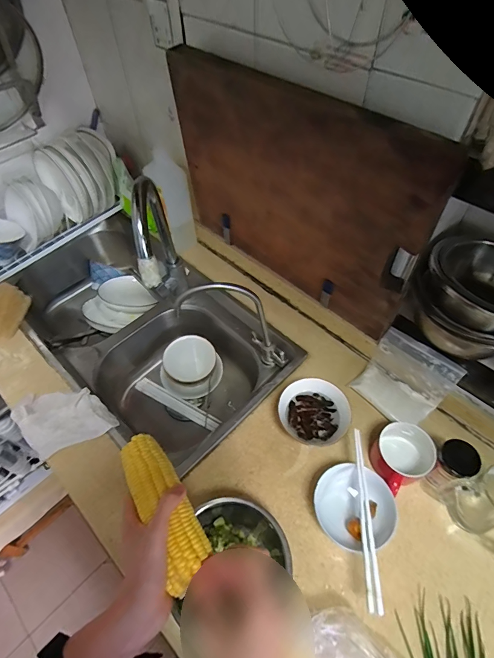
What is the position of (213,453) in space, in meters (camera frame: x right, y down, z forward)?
(-0.060, 0.224, 0.657)

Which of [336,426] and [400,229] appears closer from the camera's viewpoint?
[400,229]

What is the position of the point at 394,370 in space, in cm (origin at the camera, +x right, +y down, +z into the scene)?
(28.9, 8.1, 71.6)

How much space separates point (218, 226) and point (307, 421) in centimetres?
45.3

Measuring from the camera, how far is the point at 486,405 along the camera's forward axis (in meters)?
0.639

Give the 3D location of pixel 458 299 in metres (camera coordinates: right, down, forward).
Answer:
(0.335, -0.046, 0.577)

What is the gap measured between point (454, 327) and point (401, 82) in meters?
0.381

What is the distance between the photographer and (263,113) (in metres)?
0.515

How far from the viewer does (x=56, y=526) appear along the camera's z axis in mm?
1268

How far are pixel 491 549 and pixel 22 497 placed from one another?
1.206 metres

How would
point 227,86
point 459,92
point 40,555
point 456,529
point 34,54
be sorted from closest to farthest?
point 459,92
point 227,86
point 456,529
point 34,54
point 40,555

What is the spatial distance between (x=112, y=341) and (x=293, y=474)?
48.6cm

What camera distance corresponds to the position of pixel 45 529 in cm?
125.5

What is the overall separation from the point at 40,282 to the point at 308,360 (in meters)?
0.781

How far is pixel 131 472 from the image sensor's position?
0.421m

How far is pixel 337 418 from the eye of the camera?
64.5cm

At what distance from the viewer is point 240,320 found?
83.8 centimetres

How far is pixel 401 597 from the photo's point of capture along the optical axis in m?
0.529

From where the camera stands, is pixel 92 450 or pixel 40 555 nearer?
pixel 92 450

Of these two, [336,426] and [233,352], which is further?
[233,352]

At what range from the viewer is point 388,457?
654mm

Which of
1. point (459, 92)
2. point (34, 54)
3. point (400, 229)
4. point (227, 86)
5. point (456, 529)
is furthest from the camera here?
point (34, 54)

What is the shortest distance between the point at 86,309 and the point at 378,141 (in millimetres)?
818
